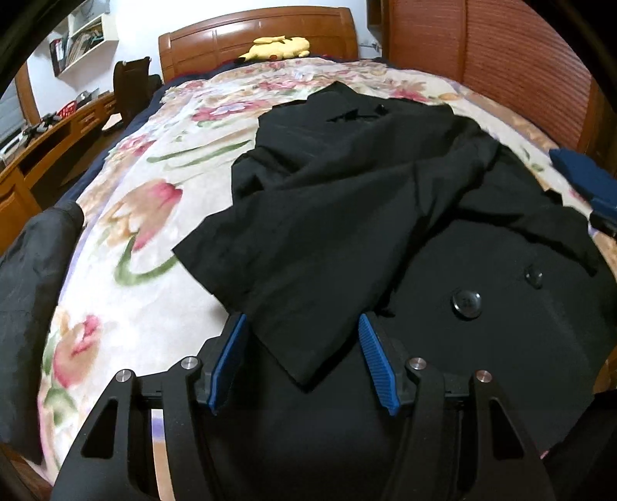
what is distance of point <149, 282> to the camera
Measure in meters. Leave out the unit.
0.179
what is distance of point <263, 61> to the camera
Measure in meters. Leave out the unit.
1.113
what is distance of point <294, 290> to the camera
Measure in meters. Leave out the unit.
0.129
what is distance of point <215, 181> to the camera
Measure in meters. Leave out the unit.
0.267
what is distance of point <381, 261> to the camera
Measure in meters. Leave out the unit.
0.134
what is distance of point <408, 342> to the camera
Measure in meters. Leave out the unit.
0.117
